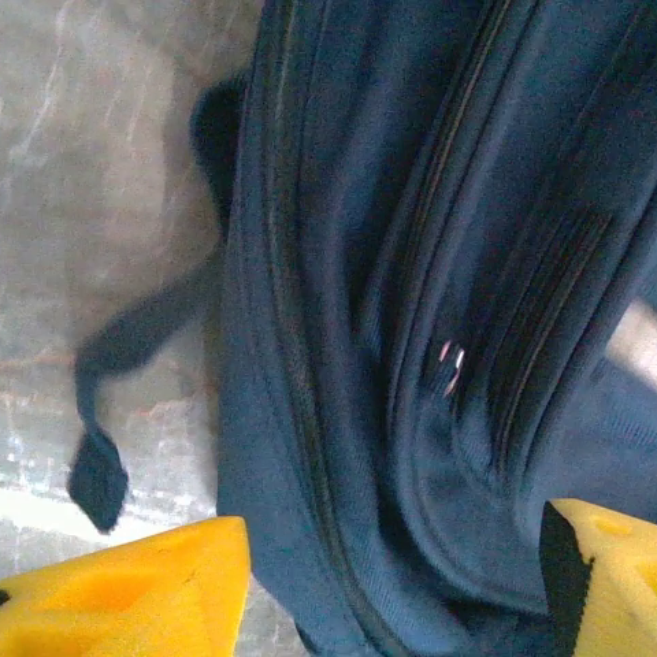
The pale strip located at column 646, row 345: offset from the fingertips, in the hand frame?
The pale strip located at column 646, row 345 is 7.3 centimeters to the right, 0.0 centimeters up and 6.9 centimeters forward.
Need the vertical delta between the gripper's pointing axis and the navy-blue fabric backpack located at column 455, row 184 in end-effector coordinates.
4.9 centimeters up in the tool frame.
Give me the side offset to the navy-blue fabric backpack, measured from the fingertips.
1.3 centimeters to the right to line up with the navy-blue fabric backpack.
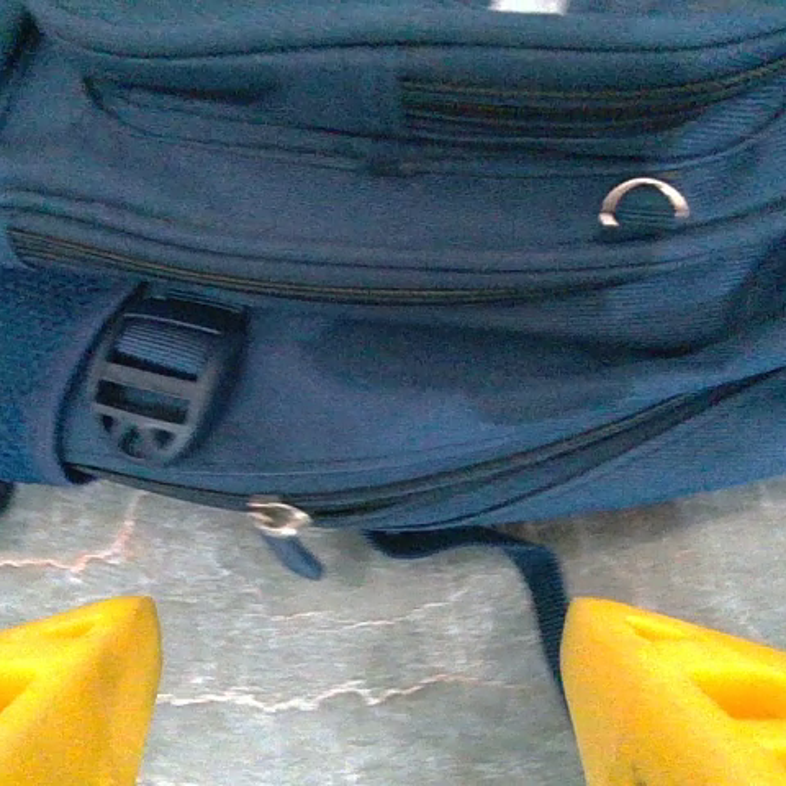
The bag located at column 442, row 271: offset from the fingertips, in the hand frame?
The bag is 1.5 centimeters to the right, 3.9 centimeters up and 5.0 centimeters forward.
Give me the side offset to the dark backpack strap located at column 537, row 564, measured from the fingertips.
4.7 centimeters to the right to line up with the dark backpack strap located at column 537, row 564.
